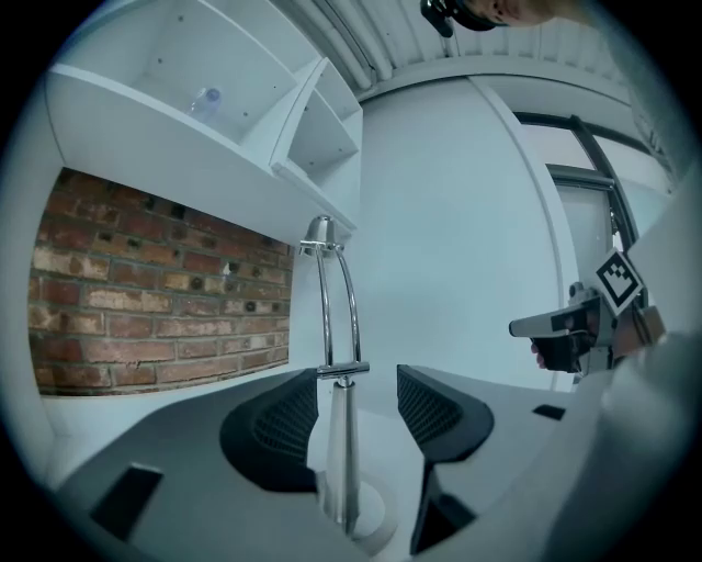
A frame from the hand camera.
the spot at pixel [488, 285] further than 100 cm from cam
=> Nope
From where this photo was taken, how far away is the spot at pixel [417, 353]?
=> 63.7 cm
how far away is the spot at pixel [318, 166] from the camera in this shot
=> 55.0 cm
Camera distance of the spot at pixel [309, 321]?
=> 50.5 cm
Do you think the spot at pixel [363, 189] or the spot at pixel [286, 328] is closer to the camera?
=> The spot at pixel [286, 328]
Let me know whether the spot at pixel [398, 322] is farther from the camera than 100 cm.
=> Nope
